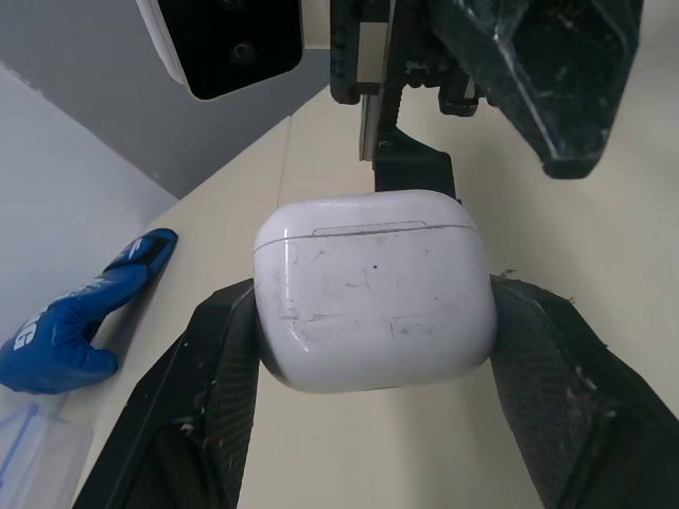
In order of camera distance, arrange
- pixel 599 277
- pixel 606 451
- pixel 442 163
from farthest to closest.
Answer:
1. pixel 599 277
2. pixel 442 163
3. pixel 606 451

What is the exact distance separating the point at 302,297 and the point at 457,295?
0.030 m

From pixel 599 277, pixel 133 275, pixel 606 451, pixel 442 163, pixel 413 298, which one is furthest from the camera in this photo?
pixel 133 275

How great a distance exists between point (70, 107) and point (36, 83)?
4.8 cm

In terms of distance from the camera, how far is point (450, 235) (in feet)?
0.287

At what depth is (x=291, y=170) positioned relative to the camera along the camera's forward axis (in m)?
0.477

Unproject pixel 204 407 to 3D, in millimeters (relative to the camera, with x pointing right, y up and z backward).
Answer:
(-20, -21, -59)

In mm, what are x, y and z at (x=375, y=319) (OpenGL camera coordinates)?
(6, -12, -79)

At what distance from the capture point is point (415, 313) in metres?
0.080

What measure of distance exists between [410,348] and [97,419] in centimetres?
45.5

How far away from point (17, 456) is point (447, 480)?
41.9cm

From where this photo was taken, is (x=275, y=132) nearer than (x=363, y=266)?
No

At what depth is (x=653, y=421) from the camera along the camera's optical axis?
59mm

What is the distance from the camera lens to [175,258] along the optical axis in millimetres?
551

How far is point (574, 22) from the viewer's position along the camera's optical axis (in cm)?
5.7

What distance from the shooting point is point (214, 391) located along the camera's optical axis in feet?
0.204

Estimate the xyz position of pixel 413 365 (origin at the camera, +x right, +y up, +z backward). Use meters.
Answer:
(0.014, -0.021, -0.081)

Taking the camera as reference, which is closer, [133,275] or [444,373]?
[444,373]

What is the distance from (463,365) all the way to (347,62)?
3.51 inches

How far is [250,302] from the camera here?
8.6 cm

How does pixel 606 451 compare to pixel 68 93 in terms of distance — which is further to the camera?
pixel 68 93

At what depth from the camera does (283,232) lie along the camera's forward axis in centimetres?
8.8
